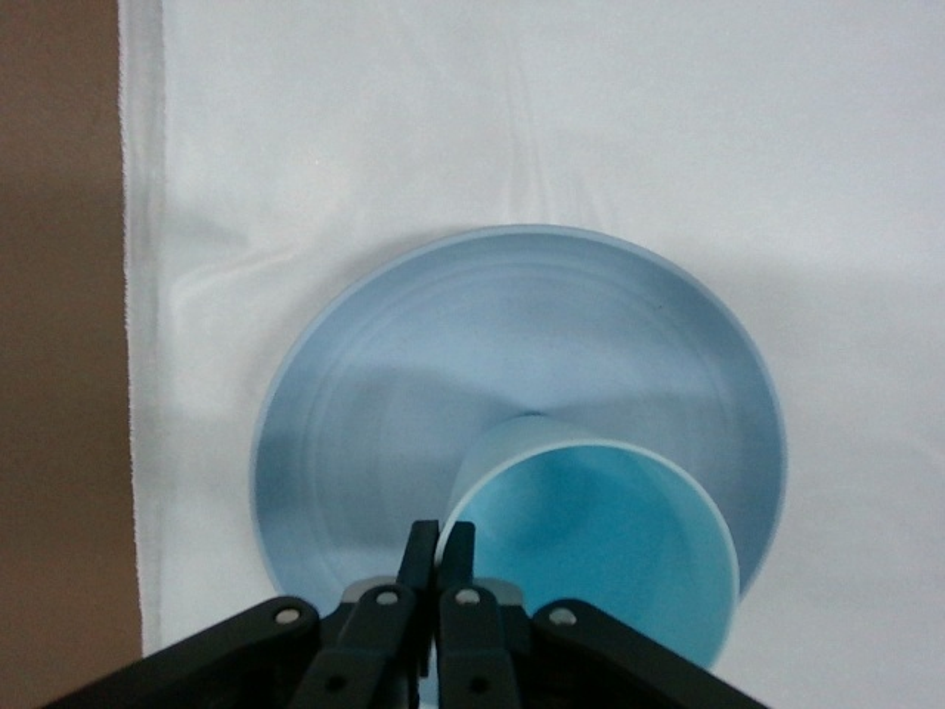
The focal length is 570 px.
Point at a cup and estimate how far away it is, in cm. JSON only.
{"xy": [582, 516], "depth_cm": 21.4}
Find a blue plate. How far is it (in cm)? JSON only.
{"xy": [490, 325], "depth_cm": 21.1}
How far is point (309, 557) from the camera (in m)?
0.220
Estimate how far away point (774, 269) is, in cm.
21.6
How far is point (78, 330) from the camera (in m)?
0.210
